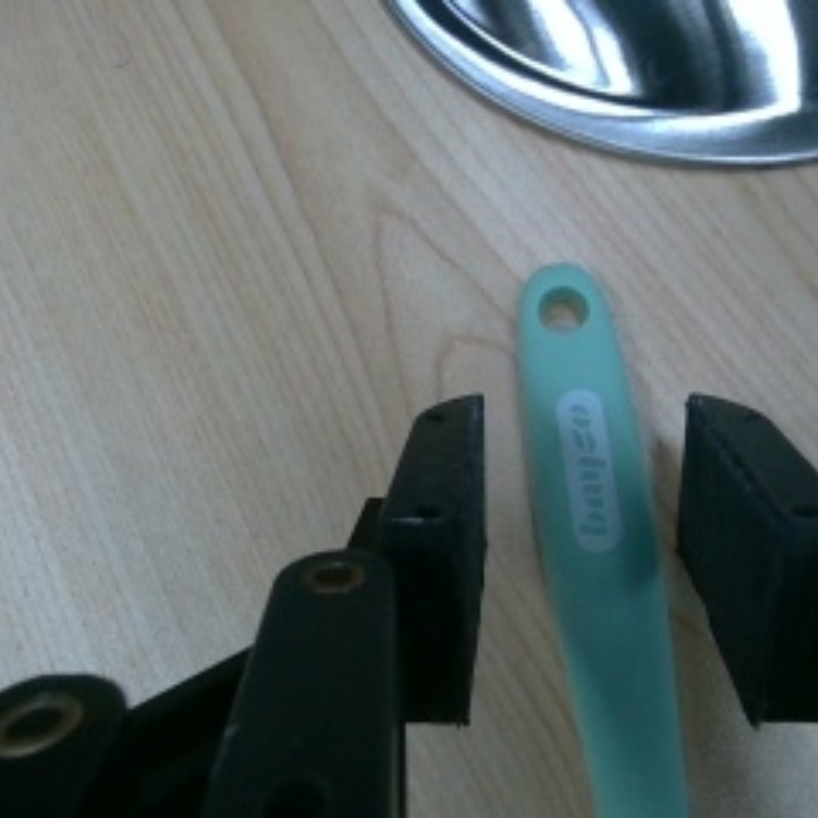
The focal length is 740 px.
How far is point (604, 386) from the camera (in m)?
0.118
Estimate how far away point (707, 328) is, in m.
0.124
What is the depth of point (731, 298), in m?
0.125
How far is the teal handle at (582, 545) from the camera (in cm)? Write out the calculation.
Real span ~ 1.8 cm
Edge pixels: (540, 551), (655, 535)
Apparent span = sqrt((655 - 540)**2 + (551 - 535)**2) = 116 px
Depth = focal length * real span / apparent span = 740 * 1.8 / 116 = 11.5 cm
